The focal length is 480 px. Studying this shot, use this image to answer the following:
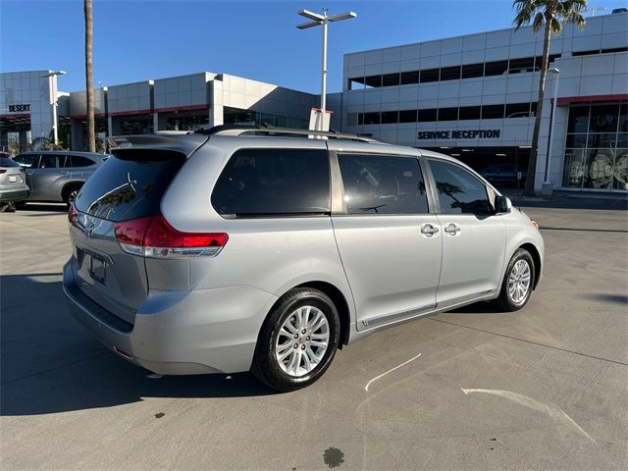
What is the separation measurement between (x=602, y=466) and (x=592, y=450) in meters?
0.16

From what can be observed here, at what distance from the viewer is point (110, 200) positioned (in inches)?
133

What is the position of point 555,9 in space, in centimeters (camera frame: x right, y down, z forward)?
(1214, -1135, 2427)

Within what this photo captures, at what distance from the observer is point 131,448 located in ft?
9.18

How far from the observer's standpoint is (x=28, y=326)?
15.5 feet

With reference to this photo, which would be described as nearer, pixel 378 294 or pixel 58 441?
pixel 58 441

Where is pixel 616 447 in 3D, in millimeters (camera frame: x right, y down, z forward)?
(1806, 1268, 2885)

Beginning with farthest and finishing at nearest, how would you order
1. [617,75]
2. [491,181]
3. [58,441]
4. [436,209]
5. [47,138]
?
[47,138], [491,181], [617,75], [436,209], [58,441]

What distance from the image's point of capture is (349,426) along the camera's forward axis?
3064 mm

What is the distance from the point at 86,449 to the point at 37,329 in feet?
7.62

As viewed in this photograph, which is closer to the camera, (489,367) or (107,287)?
(107,287)

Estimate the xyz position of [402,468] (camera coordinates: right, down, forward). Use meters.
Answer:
(0.49, 1.28, 2.65)

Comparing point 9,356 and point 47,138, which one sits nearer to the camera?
point 9,356

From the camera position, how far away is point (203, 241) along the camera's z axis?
9.57 ft

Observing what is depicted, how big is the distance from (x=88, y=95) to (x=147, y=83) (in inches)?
815

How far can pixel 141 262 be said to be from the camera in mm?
2920

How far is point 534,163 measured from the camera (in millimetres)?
25922

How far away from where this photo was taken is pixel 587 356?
13.9ft

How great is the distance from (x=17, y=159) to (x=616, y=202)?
2612cm

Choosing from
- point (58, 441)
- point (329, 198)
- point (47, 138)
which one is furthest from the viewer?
point (47, 138)

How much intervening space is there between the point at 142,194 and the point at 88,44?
65.4 ft

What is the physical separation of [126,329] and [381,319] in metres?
1.93

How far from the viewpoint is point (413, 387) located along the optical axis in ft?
11.8
